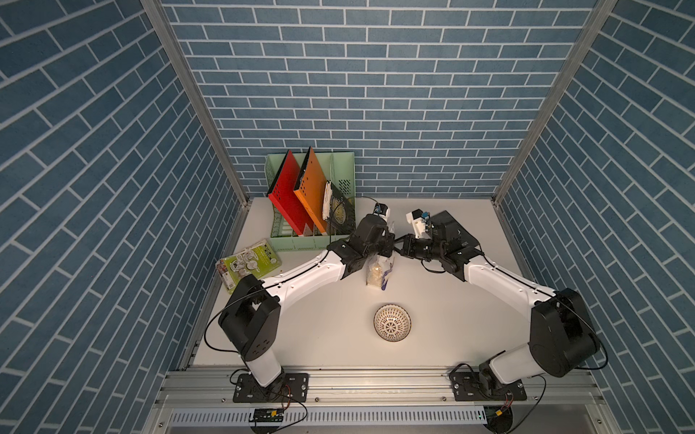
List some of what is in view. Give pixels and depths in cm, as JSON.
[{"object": "aluminium mounting rail", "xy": [546, 388], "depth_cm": 69.3}, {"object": "red perforated divider", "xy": [281, 190], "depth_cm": 86.5}, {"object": "mint green file crate", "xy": [337, 168], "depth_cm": 105.6}]
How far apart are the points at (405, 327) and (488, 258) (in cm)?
36.7
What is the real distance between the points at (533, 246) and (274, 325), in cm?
99.4
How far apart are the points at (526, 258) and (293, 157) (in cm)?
101.2
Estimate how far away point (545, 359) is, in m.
0.47
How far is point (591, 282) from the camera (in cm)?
77.2
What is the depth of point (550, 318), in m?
0.49
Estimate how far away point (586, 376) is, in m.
0.80
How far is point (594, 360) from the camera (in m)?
0.77
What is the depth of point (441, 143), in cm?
104.5
